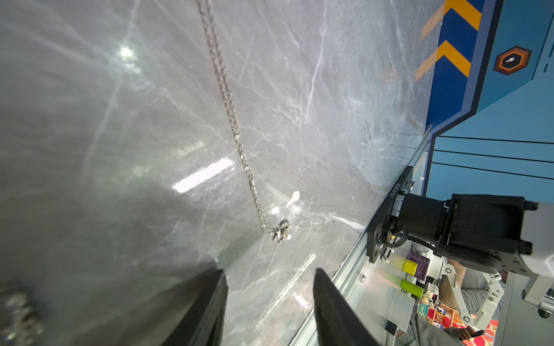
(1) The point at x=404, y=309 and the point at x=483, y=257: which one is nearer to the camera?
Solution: The point at x=483, y=257
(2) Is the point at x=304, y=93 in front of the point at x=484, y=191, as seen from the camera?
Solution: Yep
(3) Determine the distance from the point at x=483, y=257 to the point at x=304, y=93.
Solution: Roughly 30.5 centimetres
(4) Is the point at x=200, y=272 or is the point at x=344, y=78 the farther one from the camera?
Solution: The point at x=344, y=78
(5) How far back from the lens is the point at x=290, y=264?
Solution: Roughly 14.3 centimetres
